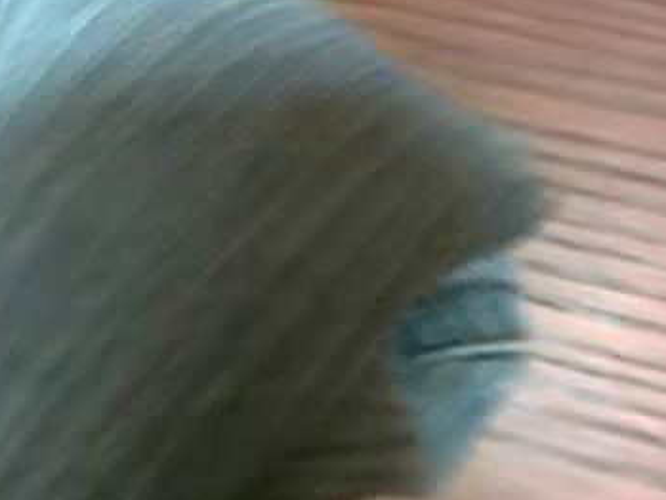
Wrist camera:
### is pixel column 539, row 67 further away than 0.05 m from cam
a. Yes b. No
a.

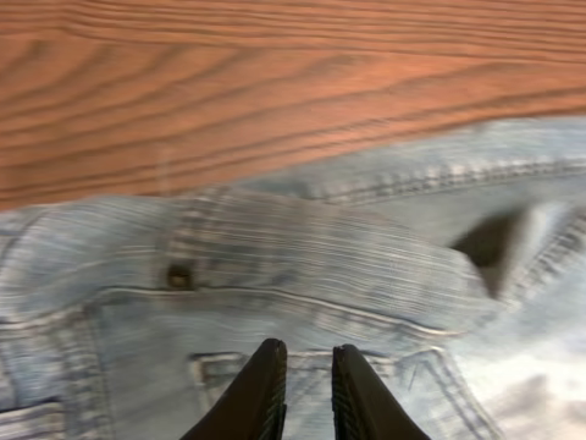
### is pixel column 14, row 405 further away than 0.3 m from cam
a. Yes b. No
b.

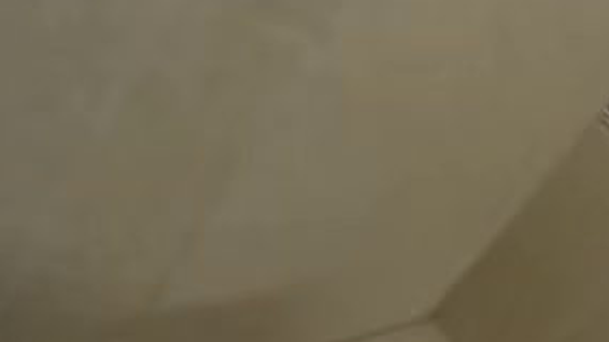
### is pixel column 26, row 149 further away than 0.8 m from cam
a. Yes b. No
b.

